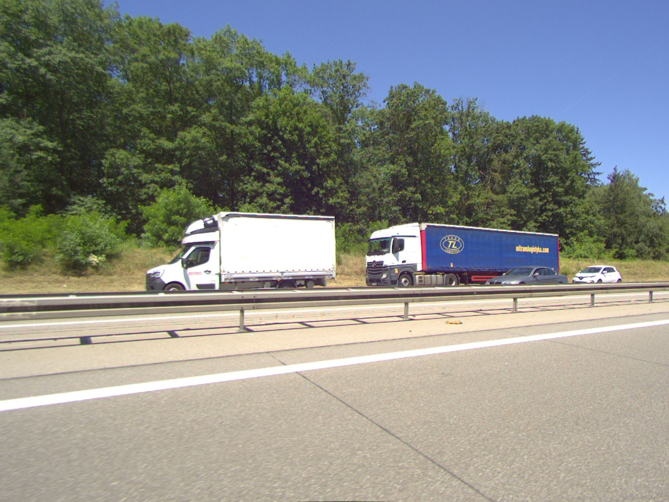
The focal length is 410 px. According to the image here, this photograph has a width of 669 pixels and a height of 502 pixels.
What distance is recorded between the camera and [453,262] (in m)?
26.1

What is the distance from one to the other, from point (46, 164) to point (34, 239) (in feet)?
57.7

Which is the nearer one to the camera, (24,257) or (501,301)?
(501,301)

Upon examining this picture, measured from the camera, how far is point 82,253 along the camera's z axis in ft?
80.7

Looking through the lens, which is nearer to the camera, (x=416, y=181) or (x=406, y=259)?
(x=406, y=259)

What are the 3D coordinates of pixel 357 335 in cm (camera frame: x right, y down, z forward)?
(42, 144, 725)

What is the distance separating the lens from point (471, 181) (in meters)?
59.8

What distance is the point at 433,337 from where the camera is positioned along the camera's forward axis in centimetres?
721

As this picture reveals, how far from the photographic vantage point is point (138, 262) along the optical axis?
2613 cm

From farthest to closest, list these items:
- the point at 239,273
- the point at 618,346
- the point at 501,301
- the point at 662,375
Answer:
the point at 239,273
the point at 501,301
the point at 618,346
the point at 662,375

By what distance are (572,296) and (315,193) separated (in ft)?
108

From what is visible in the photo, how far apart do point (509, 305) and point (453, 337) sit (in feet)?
19.9

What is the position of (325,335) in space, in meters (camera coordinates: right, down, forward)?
(-0.14, 1.43, 7.24)

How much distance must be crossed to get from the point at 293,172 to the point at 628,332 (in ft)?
116

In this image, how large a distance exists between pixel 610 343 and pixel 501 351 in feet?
7.57

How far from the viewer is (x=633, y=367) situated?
543 cm

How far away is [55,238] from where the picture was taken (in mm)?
25049

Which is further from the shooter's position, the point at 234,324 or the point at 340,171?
the point at 340,171

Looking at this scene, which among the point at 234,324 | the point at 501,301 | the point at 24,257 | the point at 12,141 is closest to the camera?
the point at 234,324

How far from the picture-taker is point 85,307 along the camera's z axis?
6.42 m

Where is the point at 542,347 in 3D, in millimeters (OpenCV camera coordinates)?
(3367, 1500, 6529)

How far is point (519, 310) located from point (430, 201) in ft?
142

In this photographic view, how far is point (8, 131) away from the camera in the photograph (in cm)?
3470
